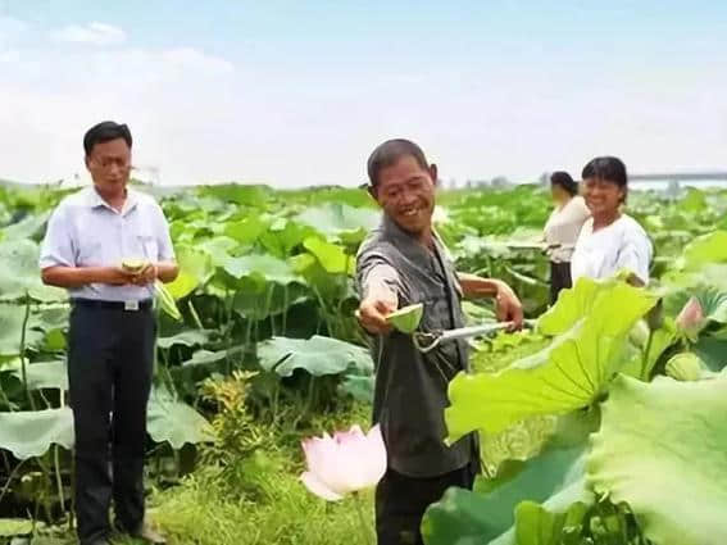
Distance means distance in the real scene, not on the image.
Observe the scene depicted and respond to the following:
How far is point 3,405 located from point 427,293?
6.32ft

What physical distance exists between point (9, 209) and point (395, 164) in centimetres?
767

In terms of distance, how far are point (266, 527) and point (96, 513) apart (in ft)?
1.40

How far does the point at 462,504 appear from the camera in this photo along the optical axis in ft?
3.41

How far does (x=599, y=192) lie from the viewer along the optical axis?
2884 millimetres

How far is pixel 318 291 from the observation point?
413 cm

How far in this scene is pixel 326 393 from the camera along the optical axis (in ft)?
12.6

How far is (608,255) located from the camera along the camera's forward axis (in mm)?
2775

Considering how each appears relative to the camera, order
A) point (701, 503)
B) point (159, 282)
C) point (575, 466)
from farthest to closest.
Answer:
point (159, 282)
point (575, 466)
point (701, 503)

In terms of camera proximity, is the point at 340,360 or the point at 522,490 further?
the point at 340,360

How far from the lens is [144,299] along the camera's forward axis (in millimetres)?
2426

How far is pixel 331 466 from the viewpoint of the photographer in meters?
1.00

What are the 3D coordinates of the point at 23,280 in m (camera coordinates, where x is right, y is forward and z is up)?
(-0.98, 3.27, -0.02)

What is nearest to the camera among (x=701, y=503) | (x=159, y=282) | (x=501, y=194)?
(x=701, y=503)

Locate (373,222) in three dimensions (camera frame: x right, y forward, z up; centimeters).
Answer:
(4, 495, 22)

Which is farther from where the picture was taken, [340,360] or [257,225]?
[257,225]

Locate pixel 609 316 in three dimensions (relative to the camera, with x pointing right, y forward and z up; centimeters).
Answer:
(21, 97, -4)

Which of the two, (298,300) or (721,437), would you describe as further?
(298,300)

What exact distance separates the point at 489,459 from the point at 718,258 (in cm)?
75

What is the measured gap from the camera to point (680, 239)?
22.1 feet

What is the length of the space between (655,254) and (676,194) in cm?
871

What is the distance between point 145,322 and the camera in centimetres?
244

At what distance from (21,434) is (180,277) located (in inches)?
33.4
